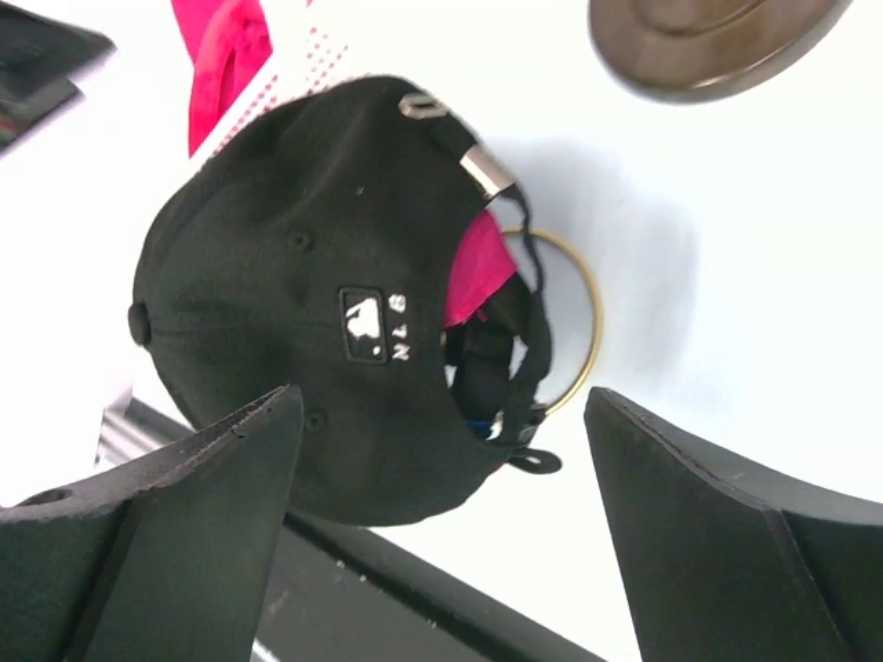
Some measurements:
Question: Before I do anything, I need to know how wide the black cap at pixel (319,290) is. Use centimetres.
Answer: 14 cm

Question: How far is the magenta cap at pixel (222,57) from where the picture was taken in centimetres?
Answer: 58 cm

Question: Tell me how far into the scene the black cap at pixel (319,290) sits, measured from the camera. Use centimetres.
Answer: 19 cm

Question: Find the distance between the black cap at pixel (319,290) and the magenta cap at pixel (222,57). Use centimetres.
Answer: 52 cm

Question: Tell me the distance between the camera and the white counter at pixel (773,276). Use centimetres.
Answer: 30 cm

